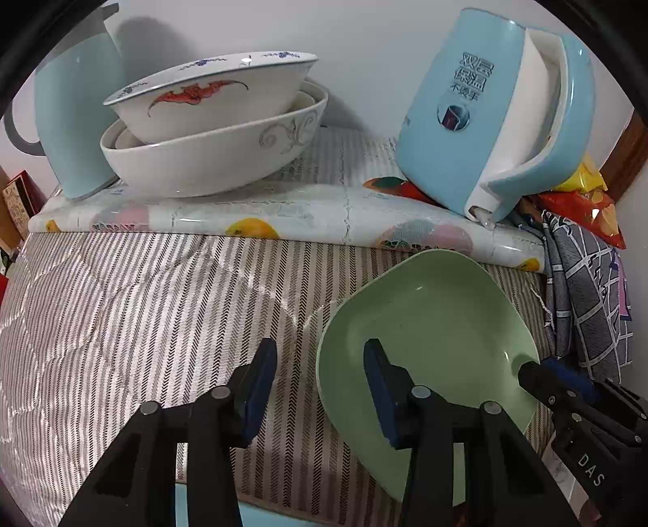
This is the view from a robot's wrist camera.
Query: From this vantage point, how far off is the surface at (130, 288)? Use a full sentence.
Result: The camera is separated from the surface at (130, 288) by 143 mm.
Query: From this vantage point, how far off is the surface at (317, 77)? Use a full sentence.
Result: The camera is separated from the surface at (317, 77) by 215 mm.
Query: From this vantage point, how far off is the surface at (275, 214)? Use a full sentence.
Result: The camera is separated from the surface at (275, 214) by 156 mm.
